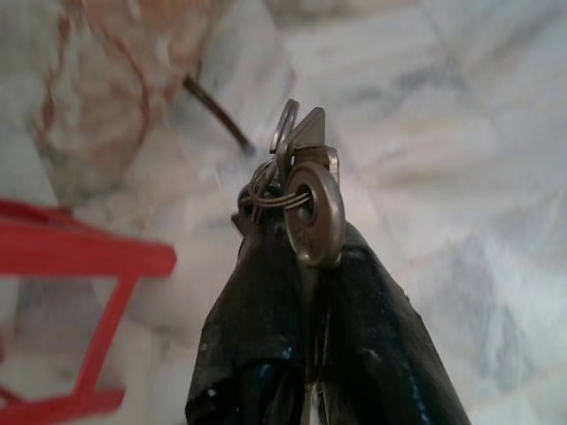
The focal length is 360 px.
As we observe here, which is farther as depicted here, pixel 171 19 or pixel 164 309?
pixel 164 309

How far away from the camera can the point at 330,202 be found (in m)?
0.066

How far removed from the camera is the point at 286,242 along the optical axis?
0.235 ft

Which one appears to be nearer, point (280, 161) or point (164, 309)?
point (280, 161)

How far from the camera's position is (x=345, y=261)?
0.066 metres

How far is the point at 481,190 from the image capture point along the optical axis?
695mm

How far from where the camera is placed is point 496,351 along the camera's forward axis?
0.622 meters

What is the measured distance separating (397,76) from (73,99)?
65.1 centimetres

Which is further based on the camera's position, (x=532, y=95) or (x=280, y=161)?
(x=532, y=95)

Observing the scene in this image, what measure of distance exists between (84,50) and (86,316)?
0.617 m

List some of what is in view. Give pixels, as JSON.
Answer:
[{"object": "ring", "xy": [303, 198]}]

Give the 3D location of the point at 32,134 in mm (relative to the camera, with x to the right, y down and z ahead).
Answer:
(-278, -84, 399)

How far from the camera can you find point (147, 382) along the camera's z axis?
29.18 inches

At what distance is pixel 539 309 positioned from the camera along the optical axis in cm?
62.5

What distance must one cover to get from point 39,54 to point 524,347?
81.8 cm

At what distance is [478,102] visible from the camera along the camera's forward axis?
30.06 inches

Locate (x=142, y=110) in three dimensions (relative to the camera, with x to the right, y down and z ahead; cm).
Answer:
(-20.2, -14.4, 51.8)

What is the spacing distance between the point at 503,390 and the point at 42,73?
811mm
